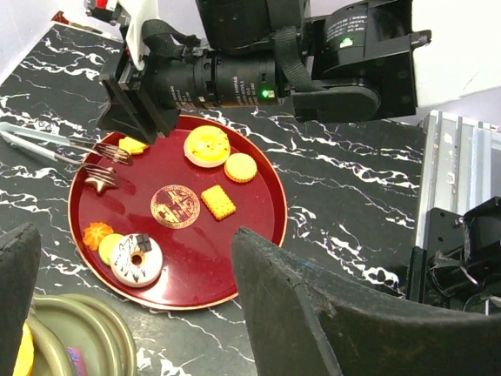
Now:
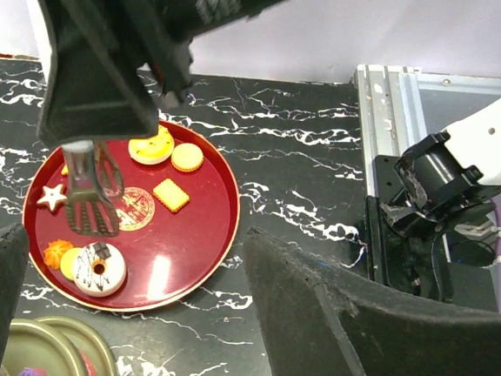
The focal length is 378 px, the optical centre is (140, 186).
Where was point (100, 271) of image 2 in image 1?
[137, 262]
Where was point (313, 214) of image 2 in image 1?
[356, 252]
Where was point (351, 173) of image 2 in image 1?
[403, 220]
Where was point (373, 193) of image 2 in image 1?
[421, 245]
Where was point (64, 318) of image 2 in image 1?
[93, 300]
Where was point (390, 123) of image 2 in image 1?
[454, 177]
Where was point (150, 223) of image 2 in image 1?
[193, 225]
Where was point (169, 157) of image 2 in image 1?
[222, 164]
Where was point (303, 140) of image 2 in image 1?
[360, 175]
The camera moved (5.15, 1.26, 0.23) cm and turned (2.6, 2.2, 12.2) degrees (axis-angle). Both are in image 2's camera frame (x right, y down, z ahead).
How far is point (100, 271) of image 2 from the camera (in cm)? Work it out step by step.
Same point in image 1: (137, 262)
Lens distortion: small
Without the rotation = (137, 262) rotated by (-2.6, -2.2, -12.2) degrees = (141, 280)
Disparity in x = 141 − 100 = 41 px
Pixels from centre = 141 − 140 = 1 px
Depth = (focal length × move right − pixels from centre × move ahead) ÷ disparity = (378 × 5.15 − 1 × 0.23) ÷ 41 = (1946.7 − 0.23) ÷ 41 = 1946.47 ÷ 41 = 47.5 cm
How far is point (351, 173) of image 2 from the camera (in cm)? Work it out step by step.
Same point in image 1: (403, 220)
Lens distortion: small
Without the rotation = (403, 220) rotated by (-2.6, -2.2, -12.2) degrees = (386, 183)
Disparity in x = 386 − 351 = 35 px
Pixels from centre = 386 − 140 = 246 px
Depth = (focal length × move right − pixels from centre × move ahead) ÷ disparity = (378 × 5.15 − 246 × 0.23) ÷ 35 = (1946.7 − 56.58) ÷ 35 = 1890.12 ÷ 35 = 54.0 cm
